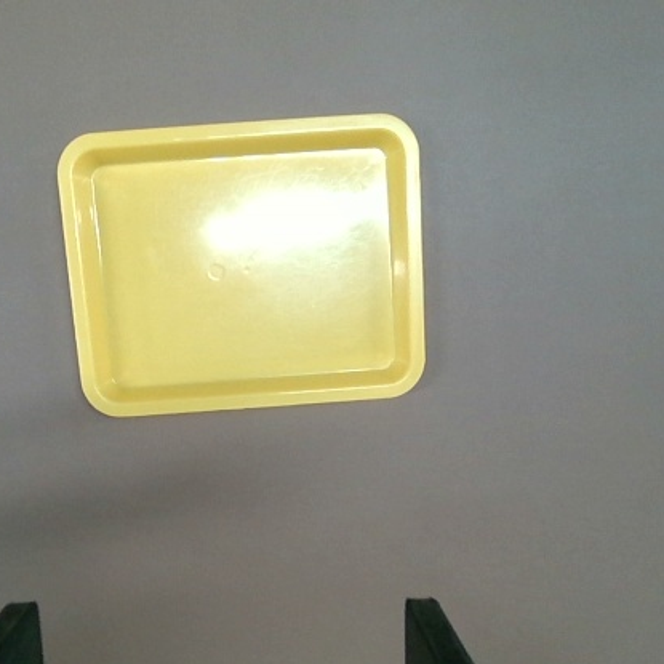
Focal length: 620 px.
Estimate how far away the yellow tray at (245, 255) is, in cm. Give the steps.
True size ≈ 32.9 cm
Edge pixels: (71, 277), (419, 253)
Size in the image = √((419 − 71)² + (277 − 253)²) = 349 px
Depth = focal length × true size / size in the image = 620 × 32.9 / 349 = 58.4 cm
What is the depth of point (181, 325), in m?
0.62
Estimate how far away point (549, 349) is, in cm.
62.4
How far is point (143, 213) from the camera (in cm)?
59.7
